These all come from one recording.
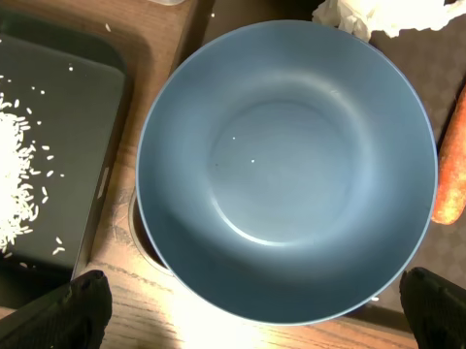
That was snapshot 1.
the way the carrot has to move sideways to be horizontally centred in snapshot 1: left.
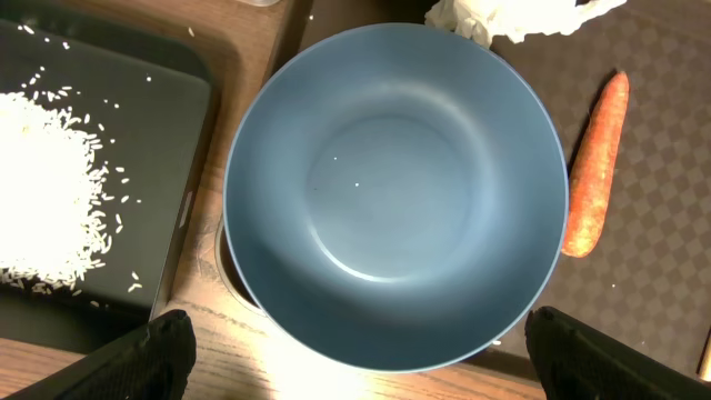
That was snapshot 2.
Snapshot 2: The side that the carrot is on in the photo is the right.
